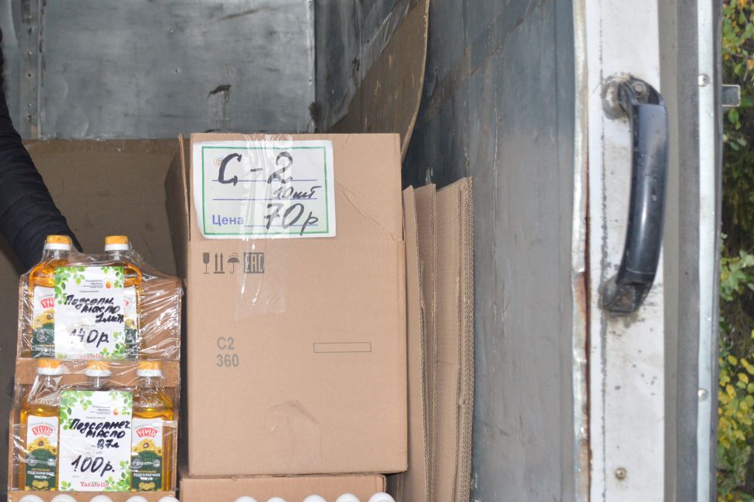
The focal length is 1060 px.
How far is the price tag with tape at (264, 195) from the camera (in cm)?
210.2
